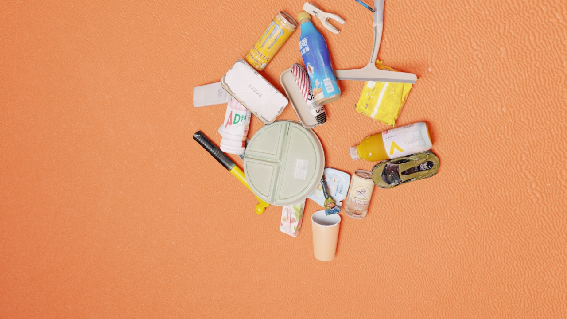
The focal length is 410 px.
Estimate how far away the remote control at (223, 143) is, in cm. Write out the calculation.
Edge pixels: (217, 130), (247, 143)
True size parallel to the image plane ≈ 9.0 cm
Size in the image = √((247 − 217)² + (143 − 130)²) = 33 px
Distance from the camera = focal length × true size ÷ size in the image = 410 × 9.0 ÷ 33 = 111.8 cm
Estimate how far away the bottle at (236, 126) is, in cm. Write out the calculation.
Edge pixels: (238, 101), (228, 153)
True size parallel to the image plane ≈ 14.1 cm
Size in the image = √((238 − 228)² + (153 − 101)²) = 53 px
Distance from the camera = focal length × true size ÷ size in the image = 410 × 14.1 ÷ 53 = 109.1 cm
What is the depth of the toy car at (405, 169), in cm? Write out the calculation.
Edge pixels: (372, 178), (439, 162)
True size parallel to the image plane ≈ 16.4 cm
Size in the image = √((439 − 372)² + (178 − 162)²) = 69 px
Distance from the camera = focal length × true size ÷ size in the image = 410 × 16.4 ÷ 69 = 97.4 cm
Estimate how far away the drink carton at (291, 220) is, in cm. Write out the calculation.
Edge pixels: (301, 200), (295, 237)
True size parallel to the image plane ≈ 10.2 cm
Size in the image = √((301 − 295)² + (237 − 200)²) = 37 px
Distance from the camera = focal length × true size ÷ size in the image = 410 × 10.2 ÷ 37 = 113.0 cm
